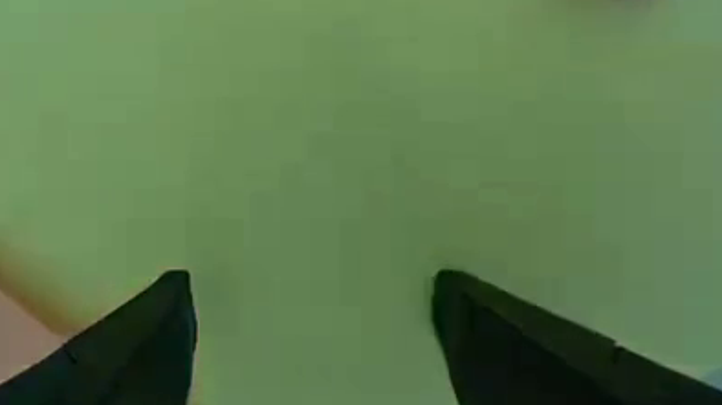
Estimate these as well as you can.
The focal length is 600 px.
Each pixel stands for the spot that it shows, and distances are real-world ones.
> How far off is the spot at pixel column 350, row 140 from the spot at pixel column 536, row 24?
~1.4 inches
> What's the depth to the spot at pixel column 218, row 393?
Looks like 4.5 inches.
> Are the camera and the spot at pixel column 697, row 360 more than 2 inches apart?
yes
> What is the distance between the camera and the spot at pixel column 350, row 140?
Roughly 4.1 inches from the viewpoint.
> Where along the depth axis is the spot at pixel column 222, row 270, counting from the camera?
The depth is 4.3 inches.
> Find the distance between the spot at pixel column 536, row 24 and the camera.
Depth: 3.9 inches.
